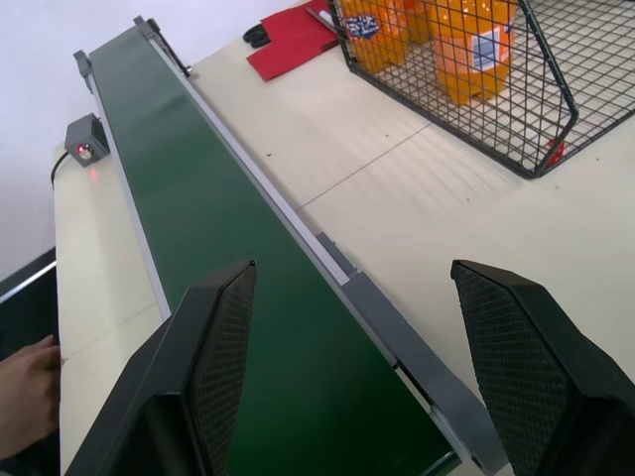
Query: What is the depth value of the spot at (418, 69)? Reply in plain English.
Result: The spot at (418, 69) sits about 411 millimetres away.
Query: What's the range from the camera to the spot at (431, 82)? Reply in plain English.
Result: 386 millimetres or so.
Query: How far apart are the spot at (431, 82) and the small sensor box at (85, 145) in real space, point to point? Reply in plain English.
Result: Looks like 435 millimetres.
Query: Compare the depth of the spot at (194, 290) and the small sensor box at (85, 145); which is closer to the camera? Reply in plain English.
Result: The spot at (194, 290) is closest.
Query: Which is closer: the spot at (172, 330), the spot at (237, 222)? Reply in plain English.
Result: The spot at (172, 330).
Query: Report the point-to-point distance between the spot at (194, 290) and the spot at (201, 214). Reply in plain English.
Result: Around 189 millimetres, point to point.
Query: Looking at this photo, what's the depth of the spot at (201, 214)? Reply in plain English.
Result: Around 258 millimetres.
